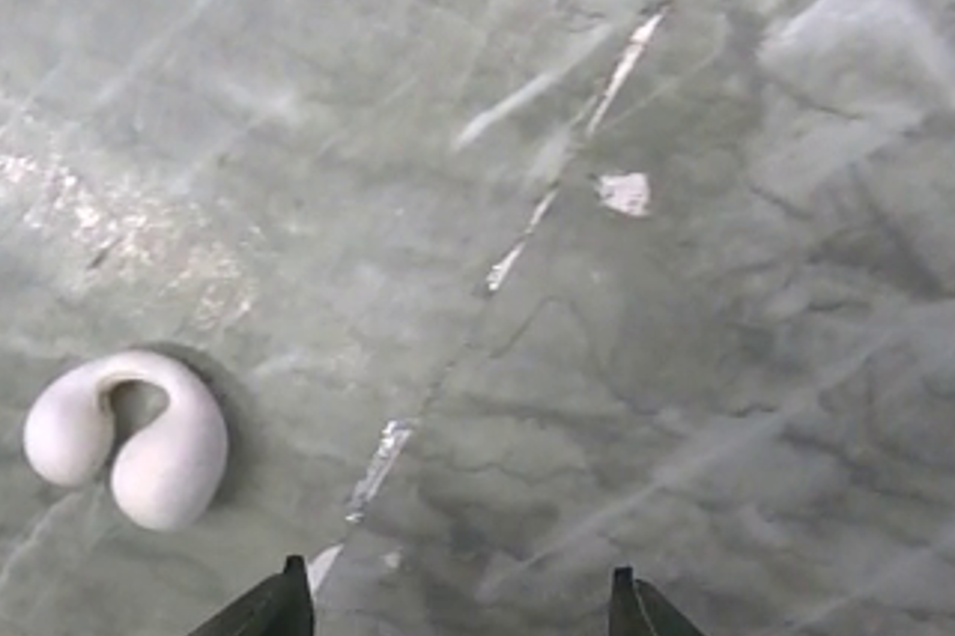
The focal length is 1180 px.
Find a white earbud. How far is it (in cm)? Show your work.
Pixel: (165, 473)
Opposite edges: (45, 389), (221, 472)
Apparent size = √((221 − 45)² + (472 − 389)²) = 195 px
True size ≈ 2.6 cm
Depth = focal length × true size ÷ apparent size = 1180 × 2.6 ÷ 195 = 15.7 cm
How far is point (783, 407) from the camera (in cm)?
15.9
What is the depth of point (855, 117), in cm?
14.8
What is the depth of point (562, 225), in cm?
15.5
